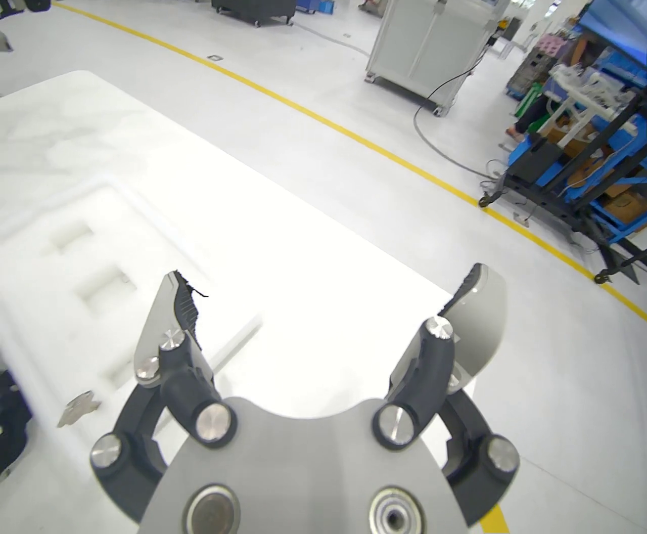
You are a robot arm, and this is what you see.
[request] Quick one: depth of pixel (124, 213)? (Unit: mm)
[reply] 304 millimetres
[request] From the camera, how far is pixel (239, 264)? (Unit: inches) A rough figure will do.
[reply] 13 inches
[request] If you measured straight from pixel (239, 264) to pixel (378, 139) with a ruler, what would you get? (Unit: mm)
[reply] 1917 millimetres
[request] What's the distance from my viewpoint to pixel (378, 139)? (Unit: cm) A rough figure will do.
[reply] 187 centimetres
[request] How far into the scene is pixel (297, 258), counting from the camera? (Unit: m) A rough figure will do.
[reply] 0.36 metres
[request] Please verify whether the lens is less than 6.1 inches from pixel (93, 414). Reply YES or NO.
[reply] NO
